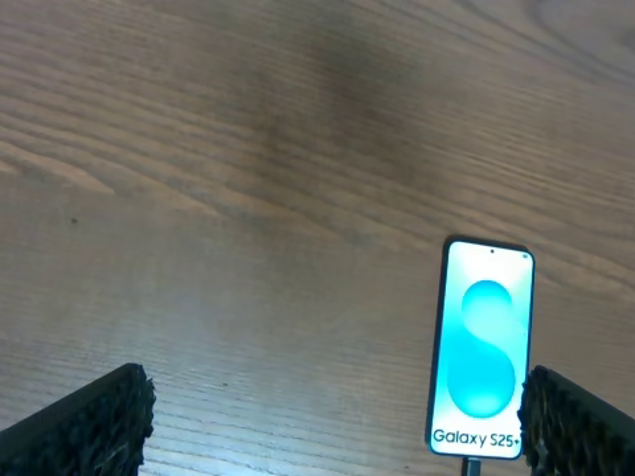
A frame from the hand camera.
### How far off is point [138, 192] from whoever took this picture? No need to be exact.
Approximately 0.30 metres

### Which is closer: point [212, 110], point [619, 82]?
Point [212, 110]

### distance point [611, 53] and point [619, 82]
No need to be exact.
Approximately 0.03 metres

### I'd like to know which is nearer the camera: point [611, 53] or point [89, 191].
Point [89, 191]

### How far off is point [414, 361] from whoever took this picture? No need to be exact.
Approximately 0.31 metres

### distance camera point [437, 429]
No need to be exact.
Approximately 0.30 metres

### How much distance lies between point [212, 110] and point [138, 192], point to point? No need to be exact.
Approximately 0.08 metres

